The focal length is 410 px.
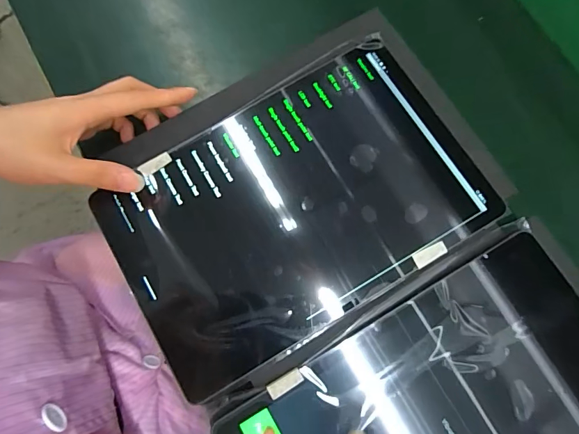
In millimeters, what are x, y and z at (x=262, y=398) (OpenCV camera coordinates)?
(-17, 118, 266)

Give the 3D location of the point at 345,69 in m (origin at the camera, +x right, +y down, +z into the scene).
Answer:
(0.043, -0.112, 0.315)

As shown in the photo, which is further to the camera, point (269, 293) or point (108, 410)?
point (108, 410)

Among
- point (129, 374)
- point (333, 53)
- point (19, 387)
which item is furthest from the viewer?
point (129, 374)

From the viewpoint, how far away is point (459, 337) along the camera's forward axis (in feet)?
0.894

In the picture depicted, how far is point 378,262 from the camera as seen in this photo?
283 millimetres

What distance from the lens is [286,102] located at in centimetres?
31.1

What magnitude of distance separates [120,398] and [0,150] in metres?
0.247

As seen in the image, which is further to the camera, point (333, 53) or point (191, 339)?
point (333, 53)

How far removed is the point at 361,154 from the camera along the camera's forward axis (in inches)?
11.82

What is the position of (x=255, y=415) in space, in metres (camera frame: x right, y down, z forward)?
(-0.022, 0.127, 0.262)

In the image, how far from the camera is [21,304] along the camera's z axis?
279mm

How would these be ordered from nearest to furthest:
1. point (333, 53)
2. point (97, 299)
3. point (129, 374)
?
1. point (333, 53)
2. point (129, 374)
3. point (97, 299)

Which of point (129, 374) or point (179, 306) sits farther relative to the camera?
point (129, 374)

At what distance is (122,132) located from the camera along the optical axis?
0.333 m

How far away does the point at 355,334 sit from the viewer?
0.274 meters

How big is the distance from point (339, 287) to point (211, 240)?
95 millimetres

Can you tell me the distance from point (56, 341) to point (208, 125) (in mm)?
187

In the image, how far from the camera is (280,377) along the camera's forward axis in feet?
0.885

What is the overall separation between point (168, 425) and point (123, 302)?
0.139 m

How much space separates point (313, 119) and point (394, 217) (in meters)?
0.094

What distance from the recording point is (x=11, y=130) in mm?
250

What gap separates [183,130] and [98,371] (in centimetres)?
20.8
